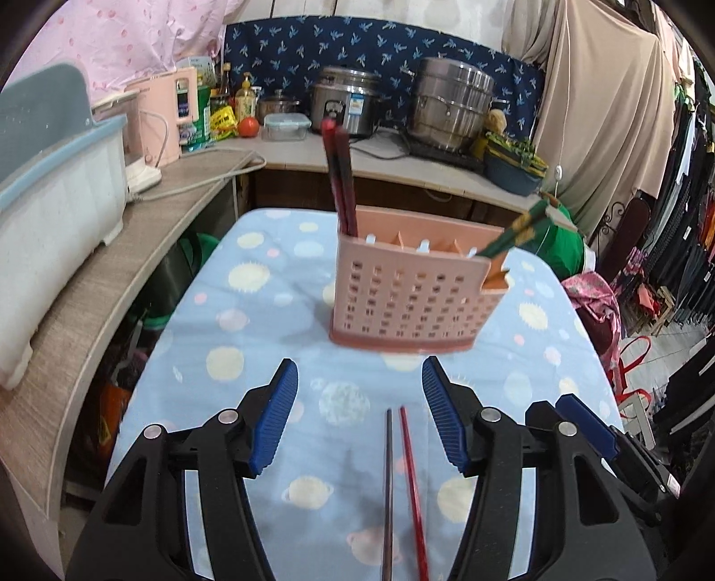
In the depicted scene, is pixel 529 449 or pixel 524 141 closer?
pixel 529 449

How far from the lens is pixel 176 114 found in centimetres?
46.0

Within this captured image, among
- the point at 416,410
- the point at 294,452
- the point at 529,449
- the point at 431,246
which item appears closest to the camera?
the point at 529,449

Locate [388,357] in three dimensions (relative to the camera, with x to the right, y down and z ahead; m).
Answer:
(0.034, 0.077, 0.306)

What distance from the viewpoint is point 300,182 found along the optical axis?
768 millimetres

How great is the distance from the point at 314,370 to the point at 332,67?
0.937 metres

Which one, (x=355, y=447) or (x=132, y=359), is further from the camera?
(x=132, y=359)

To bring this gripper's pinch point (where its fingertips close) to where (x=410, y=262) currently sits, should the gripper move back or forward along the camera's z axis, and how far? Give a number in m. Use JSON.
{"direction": "forward", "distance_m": 0.095}

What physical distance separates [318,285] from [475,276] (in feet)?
0.709

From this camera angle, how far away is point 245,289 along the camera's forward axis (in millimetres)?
354

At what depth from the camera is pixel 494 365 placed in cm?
31.1

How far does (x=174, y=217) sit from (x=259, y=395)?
0.390 meters

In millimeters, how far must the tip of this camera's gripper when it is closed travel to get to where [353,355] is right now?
178

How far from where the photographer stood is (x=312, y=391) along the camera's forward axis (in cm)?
26.6

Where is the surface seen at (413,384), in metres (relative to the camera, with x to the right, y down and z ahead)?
(0.061, 0.104, 0.286)

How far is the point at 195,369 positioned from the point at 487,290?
12.66 inches

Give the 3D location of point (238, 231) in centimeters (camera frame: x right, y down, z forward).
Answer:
(-21.5, -10.5, 45.2)

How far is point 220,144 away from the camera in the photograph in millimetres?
711

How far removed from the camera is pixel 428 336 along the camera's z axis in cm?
30.0

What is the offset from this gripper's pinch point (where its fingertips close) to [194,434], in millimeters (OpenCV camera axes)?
(-53, 13, -61)

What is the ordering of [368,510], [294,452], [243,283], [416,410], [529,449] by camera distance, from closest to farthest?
[529,449] < [368,510] < [294,452] < [416,410] < [243,283]

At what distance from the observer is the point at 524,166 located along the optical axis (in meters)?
0.671

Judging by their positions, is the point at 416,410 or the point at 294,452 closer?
the point at 294,452

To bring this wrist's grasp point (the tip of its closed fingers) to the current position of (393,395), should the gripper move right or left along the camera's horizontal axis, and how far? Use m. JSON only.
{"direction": "right", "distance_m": 0.038}

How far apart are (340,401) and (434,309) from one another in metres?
0.133

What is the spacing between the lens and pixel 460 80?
61.6cm

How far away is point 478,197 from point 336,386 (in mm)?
652
